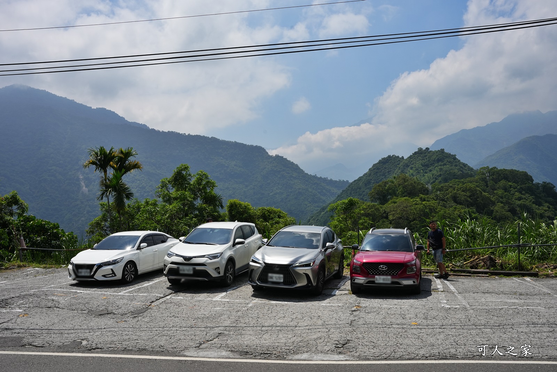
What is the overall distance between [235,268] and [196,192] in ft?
59.8

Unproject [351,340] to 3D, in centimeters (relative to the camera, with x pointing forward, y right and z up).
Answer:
(598, 114, -239)

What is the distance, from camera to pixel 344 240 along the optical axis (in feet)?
64.6

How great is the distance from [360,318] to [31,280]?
10.6 metres

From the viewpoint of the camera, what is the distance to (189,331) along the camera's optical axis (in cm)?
655

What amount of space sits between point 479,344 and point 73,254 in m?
15.7

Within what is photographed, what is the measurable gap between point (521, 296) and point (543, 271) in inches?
156

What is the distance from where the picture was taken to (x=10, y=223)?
1845cm

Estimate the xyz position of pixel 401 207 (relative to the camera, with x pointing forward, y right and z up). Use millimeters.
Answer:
(46406, 14864, -2558)

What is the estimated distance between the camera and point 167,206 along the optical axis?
20641 millimetres

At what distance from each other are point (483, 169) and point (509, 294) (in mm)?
66789

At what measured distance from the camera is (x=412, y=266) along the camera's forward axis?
9023mm

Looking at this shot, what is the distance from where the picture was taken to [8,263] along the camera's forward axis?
1557cm

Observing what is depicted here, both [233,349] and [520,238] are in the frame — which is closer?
[233,349]

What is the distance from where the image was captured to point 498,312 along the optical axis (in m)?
7.36

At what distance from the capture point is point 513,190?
57.8m

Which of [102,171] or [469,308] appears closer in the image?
[469,308]

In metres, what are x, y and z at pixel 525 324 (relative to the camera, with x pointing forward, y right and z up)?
(6.60, 4.24, -2.36)

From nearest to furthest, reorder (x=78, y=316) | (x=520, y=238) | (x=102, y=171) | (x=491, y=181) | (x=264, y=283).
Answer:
1. (x=78, y=316)
2. (x=264, y=283)
3. (x=520, y=238)
4. (x=102, y=171)
5. (x=491, y=181)

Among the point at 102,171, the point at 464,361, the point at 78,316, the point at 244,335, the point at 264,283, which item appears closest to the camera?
the point at 464,361

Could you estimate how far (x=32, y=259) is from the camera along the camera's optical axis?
1655 cm

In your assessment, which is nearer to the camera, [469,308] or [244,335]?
[244,335]

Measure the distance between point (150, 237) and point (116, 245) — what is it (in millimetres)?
1060
